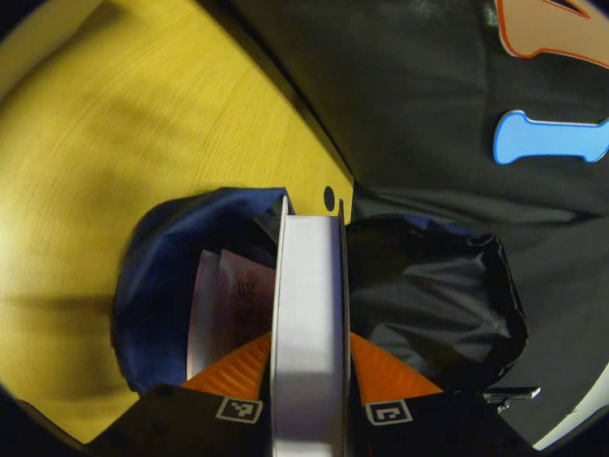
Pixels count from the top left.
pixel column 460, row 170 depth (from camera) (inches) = 17.9
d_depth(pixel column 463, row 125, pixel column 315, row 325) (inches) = 8.5
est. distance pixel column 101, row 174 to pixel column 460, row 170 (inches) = 22.6
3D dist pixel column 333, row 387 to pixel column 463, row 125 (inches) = 16.8
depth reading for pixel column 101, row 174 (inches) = 6.4
